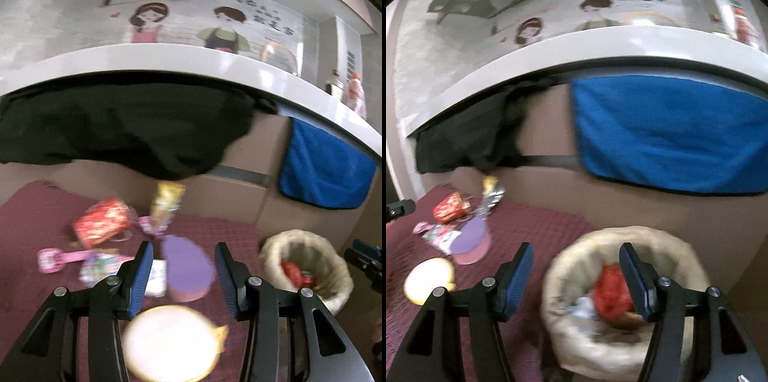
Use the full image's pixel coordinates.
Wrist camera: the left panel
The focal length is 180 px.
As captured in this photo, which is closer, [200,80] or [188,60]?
[188,60]

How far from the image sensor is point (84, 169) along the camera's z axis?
1.173ft

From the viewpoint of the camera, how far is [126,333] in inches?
5.66

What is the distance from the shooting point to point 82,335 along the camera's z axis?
0.131 meters

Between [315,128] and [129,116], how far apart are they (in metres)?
0.361

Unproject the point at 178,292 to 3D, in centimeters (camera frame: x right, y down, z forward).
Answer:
(-1.4, 12.9, 20.4)

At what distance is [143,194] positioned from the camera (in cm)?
38.3

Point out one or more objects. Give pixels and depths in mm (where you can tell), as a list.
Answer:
- red wrapper (103,223): 255 mm
- blue towel (326,173): 333 mm
- black cloth (123,129): 271 mm
- basket (306,244): 385 mm
- purple-topped round box (187,268): 237 mm
- maroon mat (6,282)

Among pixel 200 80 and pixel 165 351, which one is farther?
pixel 200 80

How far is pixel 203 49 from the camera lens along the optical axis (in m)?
0.229

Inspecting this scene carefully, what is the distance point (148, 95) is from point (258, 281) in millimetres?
301

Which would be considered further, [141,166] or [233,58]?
[141,166]

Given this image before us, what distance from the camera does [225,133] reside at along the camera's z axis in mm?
277

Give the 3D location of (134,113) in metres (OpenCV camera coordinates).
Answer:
(-0.091, -0.128, 0.270)

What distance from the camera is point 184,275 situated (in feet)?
0.736

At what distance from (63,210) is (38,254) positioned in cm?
15.3

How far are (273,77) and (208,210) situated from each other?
0.304 metres

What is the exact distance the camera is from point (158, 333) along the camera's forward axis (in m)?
0.142
